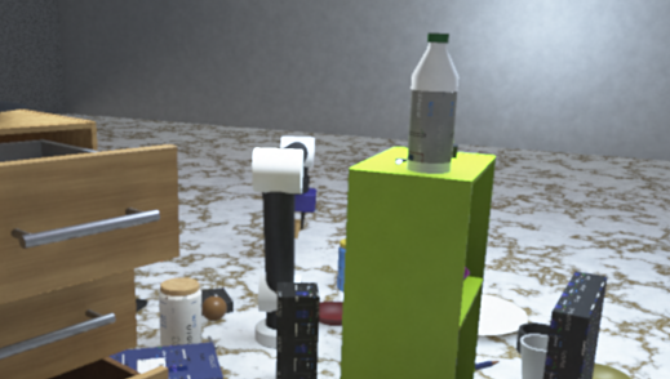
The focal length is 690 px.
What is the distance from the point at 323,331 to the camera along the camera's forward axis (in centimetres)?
151.6

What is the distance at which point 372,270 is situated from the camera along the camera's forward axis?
1.01m

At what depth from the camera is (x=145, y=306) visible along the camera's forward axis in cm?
162.2

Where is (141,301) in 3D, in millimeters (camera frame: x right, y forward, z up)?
(-462, 1630, -268)

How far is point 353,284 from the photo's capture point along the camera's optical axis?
3.374 feet

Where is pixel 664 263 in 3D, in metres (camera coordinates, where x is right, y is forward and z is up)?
(1.033, 2.124, -0.234)

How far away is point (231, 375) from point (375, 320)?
407 mm

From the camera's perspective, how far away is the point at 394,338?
3.349 ft

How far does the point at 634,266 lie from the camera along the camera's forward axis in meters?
2.09

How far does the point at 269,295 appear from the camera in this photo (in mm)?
1407

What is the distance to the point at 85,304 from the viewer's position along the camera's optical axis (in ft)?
2.44
